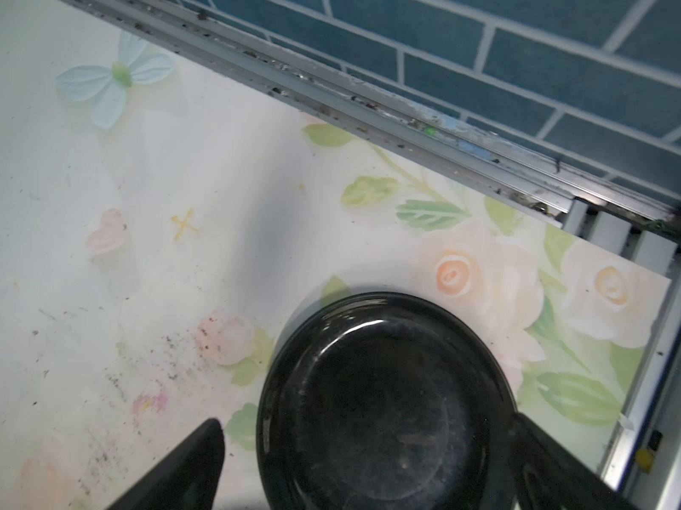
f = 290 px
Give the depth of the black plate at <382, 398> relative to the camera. About 17.7 centimeters.
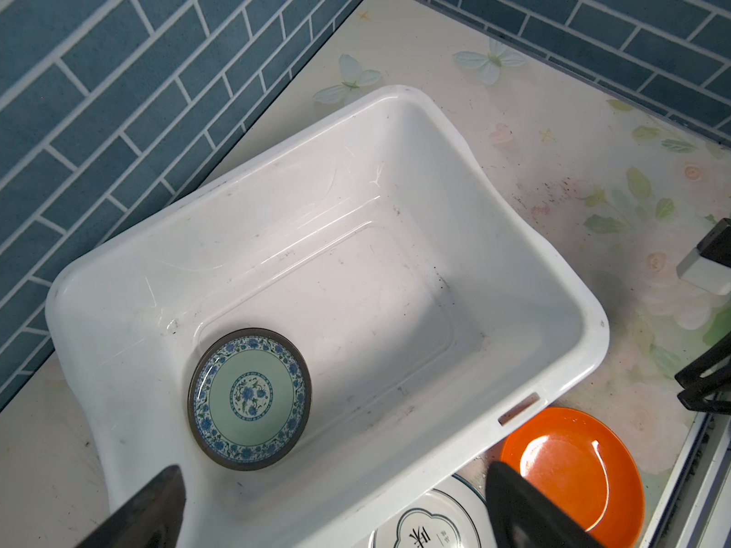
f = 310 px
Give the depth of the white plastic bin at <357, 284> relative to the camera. About 42.3 centimeters.
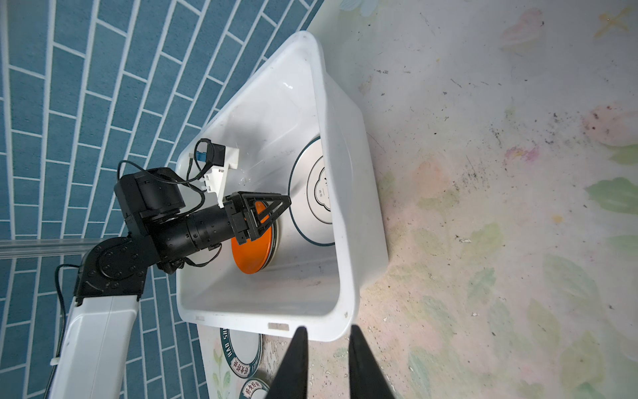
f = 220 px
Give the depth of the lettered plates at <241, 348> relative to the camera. About 53.7 centimeters.
